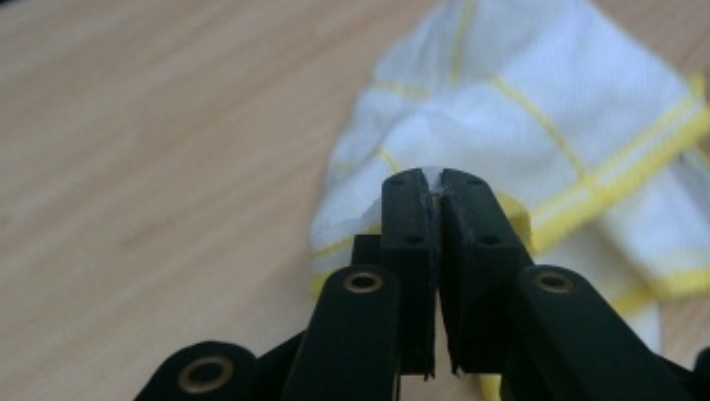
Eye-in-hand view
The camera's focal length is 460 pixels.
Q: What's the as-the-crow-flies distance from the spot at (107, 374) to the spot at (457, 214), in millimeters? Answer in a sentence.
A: The direct distance between the spot at (107, 374) and the spot at (457, 214) works out to 152 mm.
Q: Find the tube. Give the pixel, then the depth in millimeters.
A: This image doesn't seem to have a tube in it.
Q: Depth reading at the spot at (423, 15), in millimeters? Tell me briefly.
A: The spot at (423, 15) sits 265 mm from the camera.
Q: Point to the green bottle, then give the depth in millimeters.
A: I can't see the green bottle here.
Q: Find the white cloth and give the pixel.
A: (531, 99)
